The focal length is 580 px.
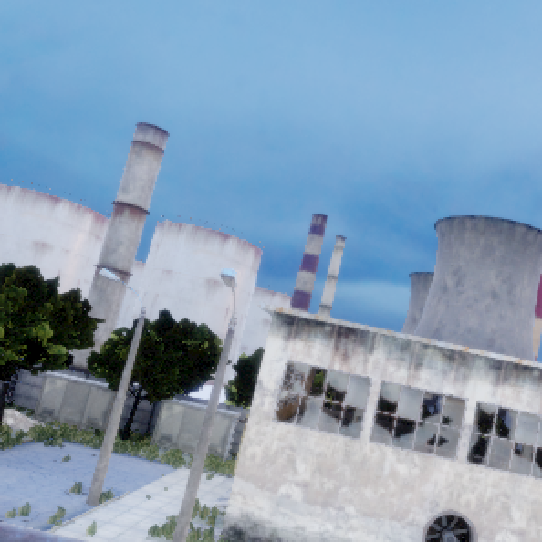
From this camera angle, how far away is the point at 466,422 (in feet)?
75.7

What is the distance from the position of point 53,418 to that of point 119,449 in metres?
8.95

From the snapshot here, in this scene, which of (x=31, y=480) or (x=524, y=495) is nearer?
(x=524, y=495)

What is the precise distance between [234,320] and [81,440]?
2352cm

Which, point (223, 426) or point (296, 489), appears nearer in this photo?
point (296, 489)

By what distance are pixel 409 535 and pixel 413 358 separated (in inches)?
282

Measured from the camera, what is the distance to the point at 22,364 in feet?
119

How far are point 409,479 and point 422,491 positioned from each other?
727mm

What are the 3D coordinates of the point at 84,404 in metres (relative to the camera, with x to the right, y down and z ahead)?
(-13.31, 10.18, 45.49)

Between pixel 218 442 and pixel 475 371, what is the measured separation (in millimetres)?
24999

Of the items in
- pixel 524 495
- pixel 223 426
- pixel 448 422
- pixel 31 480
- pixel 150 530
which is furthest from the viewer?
pixel 448 422

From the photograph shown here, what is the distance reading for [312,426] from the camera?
36.1 meters

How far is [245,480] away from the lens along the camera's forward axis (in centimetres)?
2401

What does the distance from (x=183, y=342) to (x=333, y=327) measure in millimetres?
29161

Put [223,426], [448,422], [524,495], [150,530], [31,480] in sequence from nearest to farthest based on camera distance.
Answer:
[524,495], [150,530], [31,480], [223,426], [448,422]

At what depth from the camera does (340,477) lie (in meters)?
23.5

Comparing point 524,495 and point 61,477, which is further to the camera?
point 61,477

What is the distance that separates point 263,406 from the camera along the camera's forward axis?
24486mm

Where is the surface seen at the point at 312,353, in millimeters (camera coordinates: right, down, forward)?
(1946, 3618, 24600)

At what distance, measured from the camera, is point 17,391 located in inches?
1985

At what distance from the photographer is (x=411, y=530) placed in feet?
74.2

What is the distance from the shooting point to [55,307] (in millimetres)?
38225

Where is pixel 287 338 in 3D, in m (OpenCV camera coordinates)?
(0.88, 3.02, 24.90)
